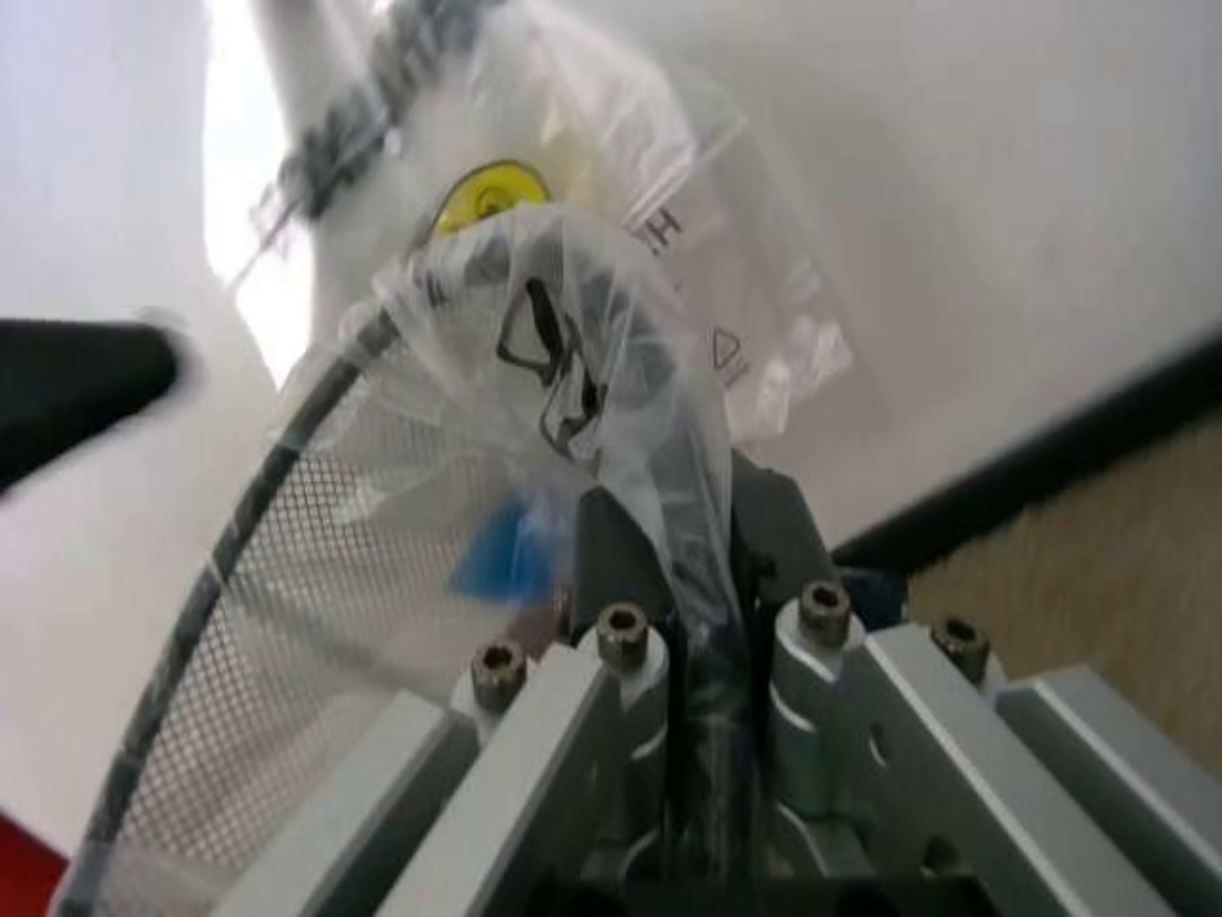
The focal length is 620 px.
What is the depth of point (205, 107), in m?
0.385
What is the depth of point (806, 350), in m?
0.357
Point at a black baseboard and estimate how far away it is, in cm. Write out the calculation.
Location: (1177, 392)
Edge pixels: (1027, 446), (1054, 494)
Size in pixels = sqrt((1054 - 1027)^2 + (494 - 446)^2) = 55 px
Actual size: about 3.8 cm
Distance from the camera = focal length * actual size / size in pixels = 620 * 3.8 / 55 = 42.8 cm
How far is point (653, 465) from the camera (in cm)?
10.6
